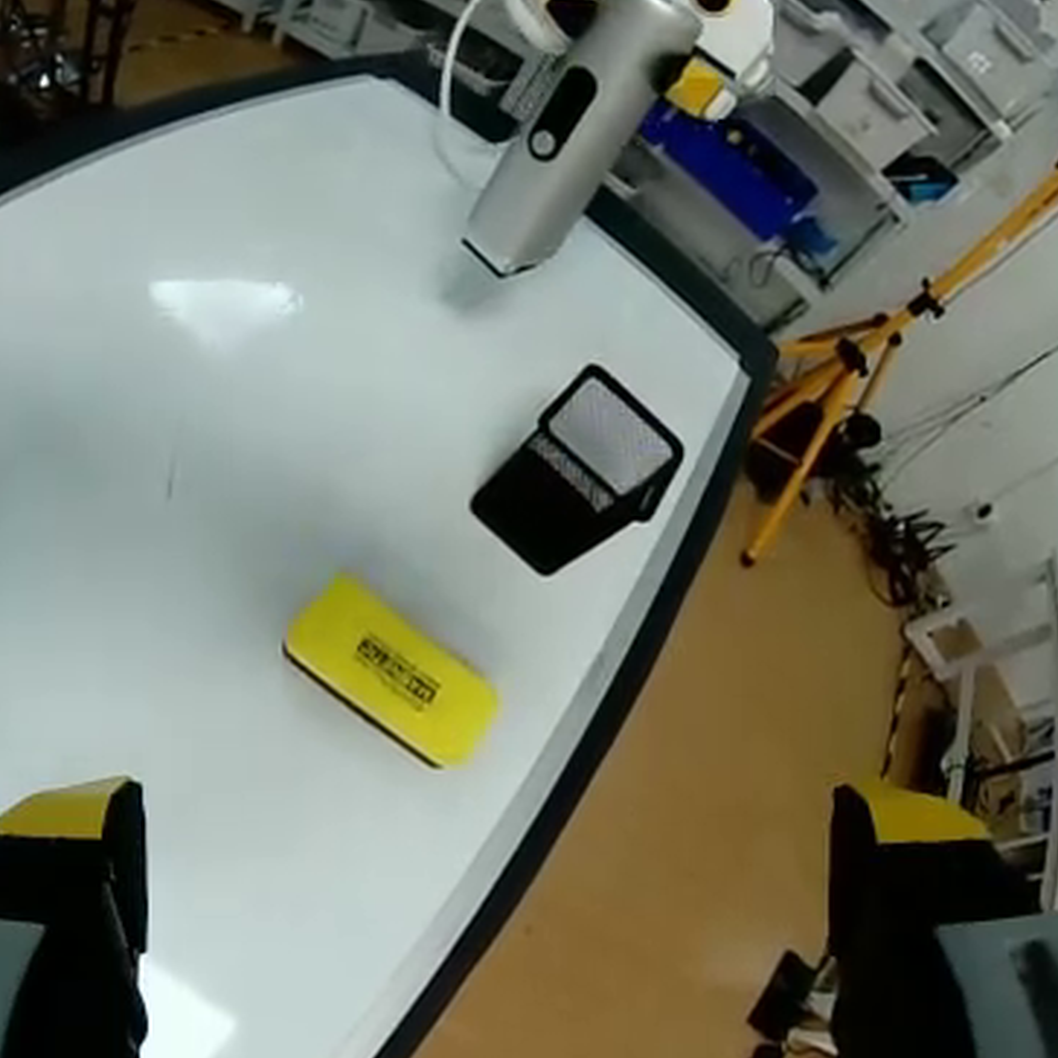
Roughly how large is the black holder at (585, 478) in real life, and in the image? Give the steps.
True span: about 11.9 cm
Edge pixels: (516, 550), (647, 409)
Span in pixels = sqrt((647 - 516)^2 + (550 - 409)^2) = 192 px
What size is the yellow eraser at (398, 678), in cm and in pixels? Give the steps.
True span: about 10.8 cm
Edge pixels: (308, 608), (477, 740)
Span in pixels = sqrt((477 - 308)^2 + (740 - 608)^2) = 214 px
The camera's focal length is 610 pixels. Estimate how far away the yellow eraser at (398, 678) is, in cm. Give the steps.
Depth = focal length * true span / span in pixels = 610 * 10.8 / 214 = 30.8 cm
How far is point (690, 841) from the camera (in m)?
1.239
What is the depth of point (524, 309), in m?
0.500
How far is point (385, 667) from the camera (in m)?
0.295
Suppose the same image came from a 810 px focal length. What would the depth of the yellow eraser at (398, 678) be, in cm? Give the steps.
Depth = focal length * true span / span in pixels = 810 * 10.8 / 214 = 40.9 cm
